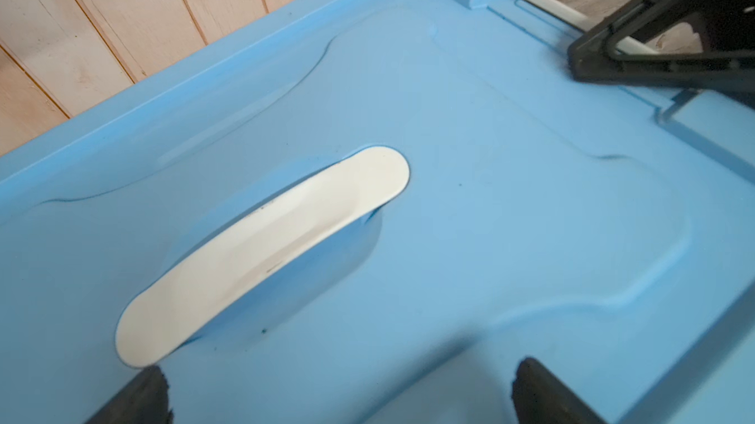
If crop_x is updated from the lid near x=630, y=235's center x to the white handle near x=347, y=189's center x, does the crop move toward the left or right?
Left

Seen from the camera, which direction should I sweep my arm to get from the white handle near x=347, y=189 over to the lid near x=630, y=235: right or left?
Right

